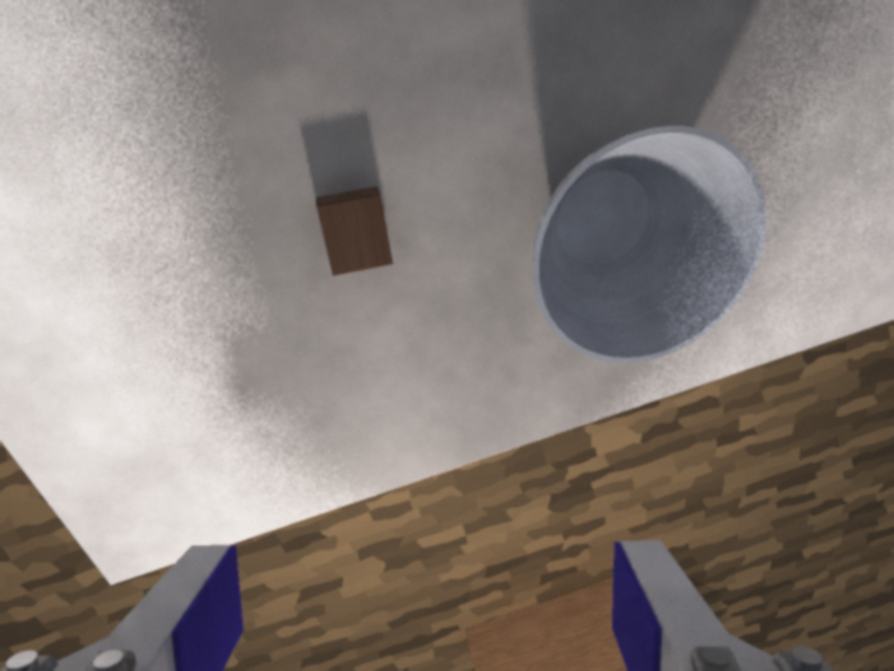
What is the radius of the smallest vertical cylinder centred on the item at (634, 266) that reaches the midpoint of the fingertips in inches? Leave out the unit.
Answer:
6
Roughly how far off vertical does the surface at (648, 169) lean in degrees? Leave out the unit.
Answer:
31
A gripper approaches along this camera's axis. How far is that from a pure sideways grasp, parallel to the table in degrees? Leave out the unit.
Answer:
61
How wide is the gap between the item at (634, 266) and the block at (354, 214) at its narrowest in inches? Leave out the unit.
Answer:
3
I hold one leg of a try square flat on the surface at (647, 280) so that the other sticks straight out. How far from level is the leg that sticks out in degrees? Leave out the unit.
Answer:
30
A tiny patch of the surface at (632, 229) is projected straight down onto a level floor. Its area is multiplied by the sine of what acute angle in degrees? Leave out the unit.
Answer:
90
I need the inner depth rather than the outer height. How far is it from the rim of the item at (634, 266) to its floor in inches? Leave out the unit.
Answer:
3
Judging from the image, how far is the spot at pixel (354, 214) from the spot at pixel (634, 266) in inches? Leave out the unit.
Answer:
7
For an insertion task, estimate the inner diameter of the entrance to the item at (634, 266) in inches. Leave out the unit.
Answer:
5
